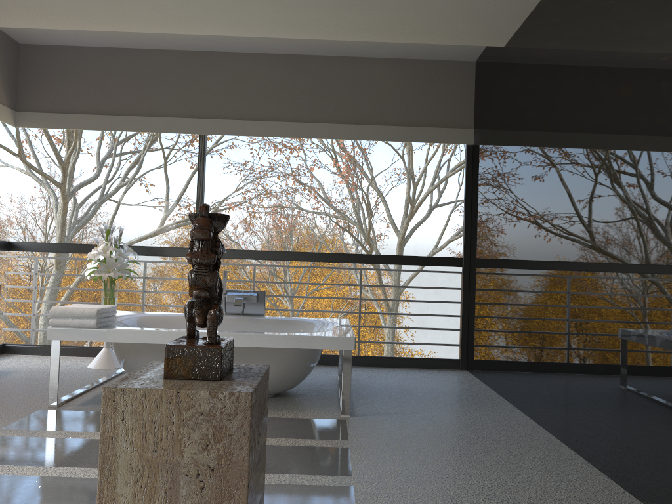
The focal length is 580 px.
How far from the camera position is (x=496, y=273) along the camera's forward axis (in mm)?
4714

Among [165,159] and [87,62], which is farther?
[165,159]

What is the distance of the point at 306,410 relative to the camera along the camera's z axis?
150 inches

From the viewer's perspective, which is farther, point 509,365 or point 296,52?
point 296,52

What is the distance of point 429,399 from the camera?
4254 mm

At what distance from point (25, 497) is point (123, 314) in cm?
253

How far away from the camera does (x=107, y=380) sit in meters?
4.52

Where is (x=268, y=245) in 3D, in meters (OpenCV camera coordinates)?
(-4.25, -0.03, 36.79)

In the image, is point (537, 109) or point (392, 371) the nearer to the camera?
point (537, 109)

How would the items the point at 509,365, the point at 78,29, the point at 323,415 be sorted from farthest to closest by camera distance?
the point at 78,29 > the point at 509,365 > the point at 323,415

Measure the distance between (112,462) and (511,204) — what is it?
3774 millimetres

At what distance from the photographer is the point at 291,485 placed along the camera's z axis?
8.22ft

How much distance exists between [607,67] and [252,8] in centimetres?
248

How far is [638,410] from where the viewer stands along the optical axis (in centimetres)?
251

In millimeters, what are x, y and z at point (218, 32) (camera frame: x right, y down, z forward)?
(-941, -1706, 4647)

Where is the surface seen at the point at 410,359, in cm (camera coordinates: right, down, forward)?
(72, 109, 560)

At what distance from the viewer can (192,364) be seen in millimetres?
1225

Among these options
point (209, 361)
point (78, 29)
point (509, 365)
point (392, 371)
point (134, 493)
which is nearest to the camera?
point (134, 493)

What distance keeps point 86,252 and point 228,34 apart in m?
2.52

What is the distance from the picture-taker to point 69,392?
410cm

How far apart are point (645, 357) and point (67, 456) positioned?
2.66 metres

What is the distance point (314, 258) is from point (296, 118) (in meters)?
1.37

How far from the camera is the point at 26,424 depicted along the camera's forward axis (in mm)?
3262
